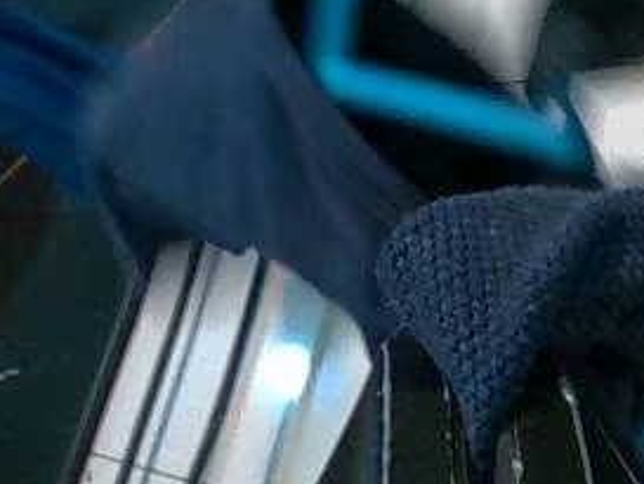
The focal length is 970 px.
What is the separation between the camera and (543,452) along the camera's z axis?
7.5cm

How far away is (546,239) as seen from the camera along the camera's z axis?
0.285 feet

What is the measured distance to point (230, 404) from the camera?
115.0cm

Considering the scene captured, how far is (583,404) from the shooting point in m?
0.079

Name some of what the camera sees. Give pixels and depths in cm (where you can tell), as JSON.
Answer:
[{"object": "hanger", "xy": [435, 90]}, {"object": "navy knit garment", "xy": [588, 275], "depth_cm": 8.7}]

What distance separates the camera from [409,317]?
0.086 metres
